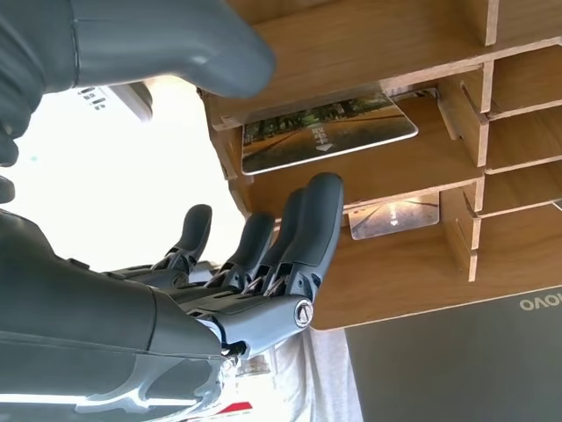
- the spot at x=556, y=120 range from camera: 17.7 centimetres
- the spot at x=340, y=58 camera range: 15.3 centimetres
- the spot at x=116, y=233 z distance from camera: 39.1 centimetres
